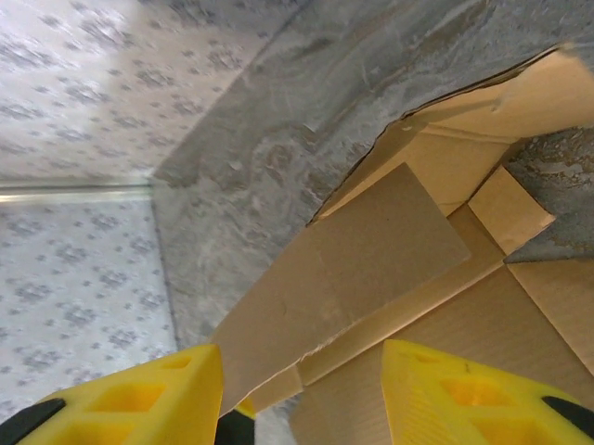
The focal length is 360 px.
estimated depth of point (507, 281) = 24.6cm
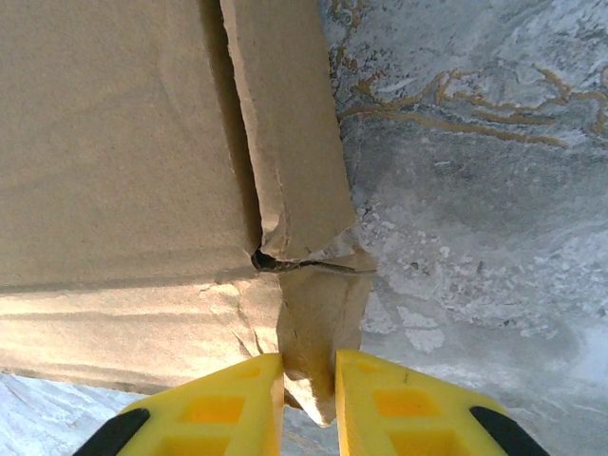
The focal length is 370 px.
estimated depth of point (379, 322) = 12.5cm
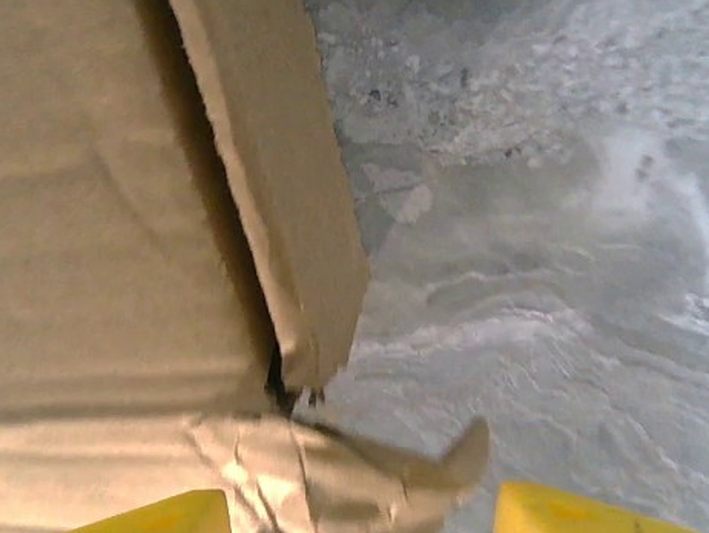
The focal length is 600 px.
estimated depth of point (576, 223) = 12.8cm
